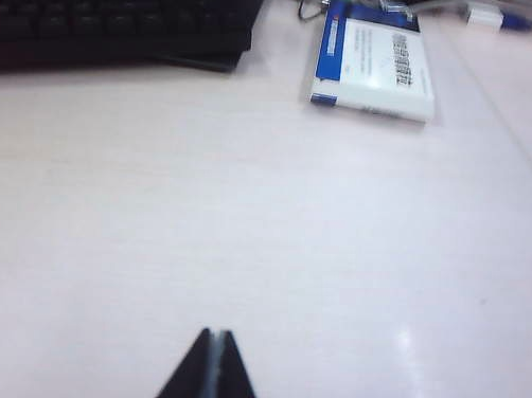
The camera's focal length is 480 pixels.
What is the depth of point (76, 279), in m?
0.236
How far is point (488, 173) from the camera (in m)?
0.351
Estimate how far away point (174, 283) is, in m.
0.242
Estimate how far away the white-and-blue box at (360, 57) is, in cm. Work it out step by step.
True size: about 9.6 cm
Opposite edges: (319, 50), (428, 69)
Apparent size = sqrt((428 - 319)^2 + (69 - 50)^2) = 111 px
Distance = focal length * true size / apparent size = 480 * 9.6 / 111 = 41.5 cm
